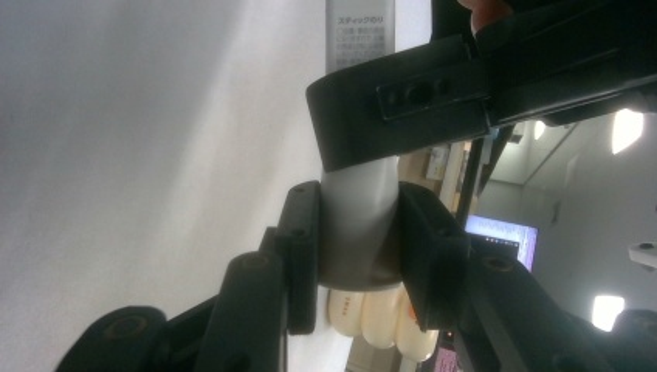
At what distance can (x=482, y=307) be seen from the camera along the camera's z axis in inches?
2.11

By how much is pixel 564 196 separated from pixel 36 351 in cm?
325.3

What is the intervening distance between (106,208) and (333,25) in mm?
78

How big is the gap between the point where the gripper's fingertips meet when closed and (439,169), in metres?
1.442

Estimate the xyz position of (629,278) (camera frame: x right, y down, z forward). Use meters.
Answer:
(1.875, 0.563, 2.070)

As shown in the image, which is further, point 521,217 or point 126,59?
point 521,217

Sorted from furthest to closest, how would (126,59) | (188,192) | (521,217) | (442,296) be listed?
(521,217)
(188,192)
(126,59)
(442,296)

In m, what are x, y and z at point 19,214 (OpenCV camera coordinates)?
(-0.067, 0.006, 0.073)

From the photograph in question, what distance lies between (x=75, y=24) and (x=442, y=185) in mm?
1471

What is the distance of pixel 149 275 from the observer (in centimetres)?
10.9

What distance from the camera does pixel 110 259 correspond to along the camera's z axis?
9.5 centimetres

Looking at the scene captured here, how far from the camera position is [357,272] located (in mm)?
80

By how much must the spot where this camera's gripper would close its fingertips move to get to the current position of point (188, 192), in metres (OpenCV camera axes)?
(-0.058, -0.006, 0.006)

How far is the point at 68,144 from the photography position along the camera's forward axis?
7.9 centimetres

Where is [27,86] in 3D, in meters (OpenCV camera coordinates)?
(-0.063, -0.021, 0.070)

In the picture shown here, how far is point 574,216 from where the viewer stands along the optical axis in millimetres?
2561

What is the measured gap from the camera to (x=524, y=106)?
0.233 ft

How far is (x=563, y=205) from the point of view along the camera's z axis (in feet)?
8.742

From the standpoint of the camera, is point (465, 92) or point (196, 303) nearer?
point (465, 92)

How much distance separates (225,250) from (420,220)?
0.099 m

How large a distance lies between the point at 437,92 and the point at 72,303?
0.343 feet

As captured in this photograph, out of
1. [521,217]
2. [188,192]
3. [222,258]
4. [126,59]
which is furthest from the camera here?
[521,217]

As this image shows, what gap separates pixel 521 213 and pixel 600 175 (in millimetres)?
696

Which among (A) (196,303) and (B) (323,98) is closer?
(B) (323,98)

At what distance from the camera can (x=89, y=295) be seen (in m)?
0.091

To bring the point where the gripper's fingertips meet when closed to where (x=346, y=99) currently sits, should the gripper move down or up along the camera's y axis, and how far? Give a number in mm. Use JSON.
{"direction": "up", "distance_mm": 28}

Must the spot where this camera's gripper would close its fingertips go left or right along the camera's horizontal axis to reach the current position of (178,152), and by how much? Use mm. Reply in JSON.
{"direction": "left", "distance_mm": 58}
